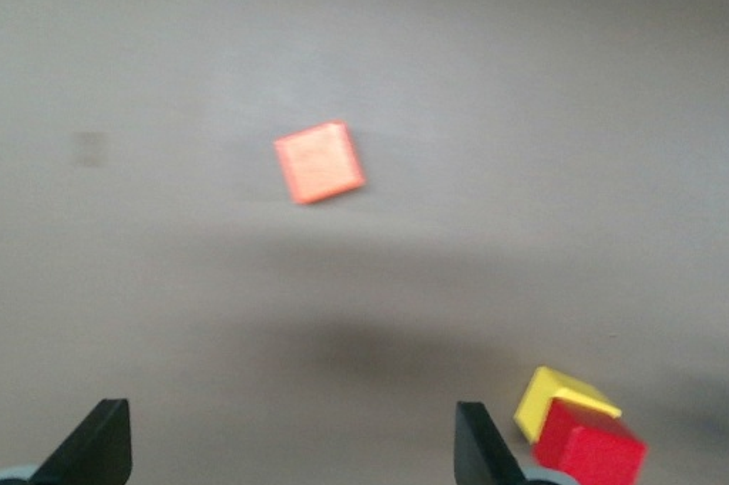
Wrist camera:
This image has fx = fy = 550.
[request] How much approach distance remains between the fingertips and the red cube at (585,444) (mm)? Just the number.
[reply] 191
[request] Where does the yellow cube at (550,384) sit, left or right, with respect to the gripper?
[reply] right
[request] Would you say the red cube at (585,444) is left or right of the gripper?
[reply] right
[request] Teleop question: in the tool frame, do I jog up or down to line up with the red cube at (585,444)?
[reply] down
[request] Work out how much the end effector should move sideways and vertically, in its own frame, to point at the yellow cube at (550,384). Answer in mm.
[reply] right by 183, down by 101
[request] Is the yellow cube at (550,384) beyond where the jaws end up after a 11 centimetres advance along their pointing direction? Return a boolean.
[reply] True
